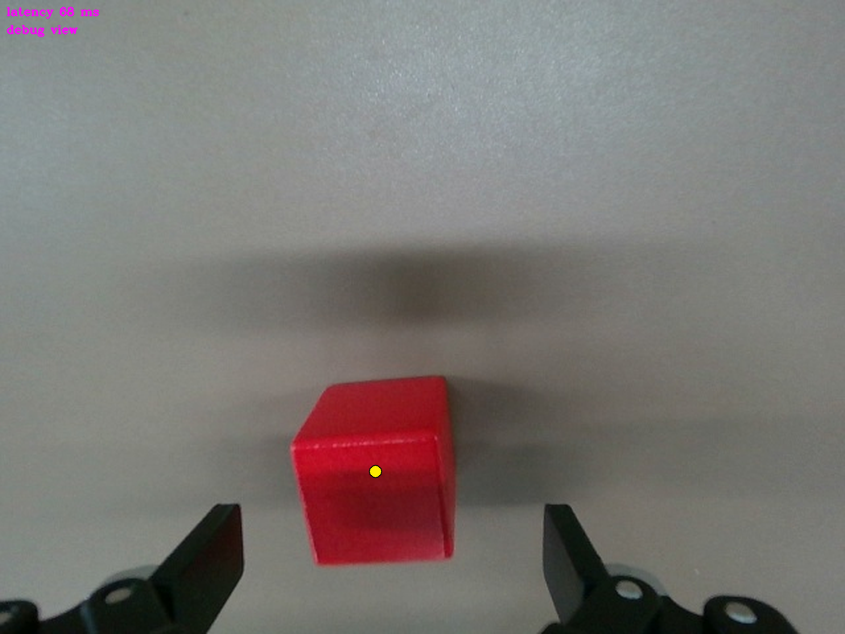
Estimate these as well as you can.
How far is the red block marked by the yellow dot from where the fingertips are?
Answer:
about 16 millimetres
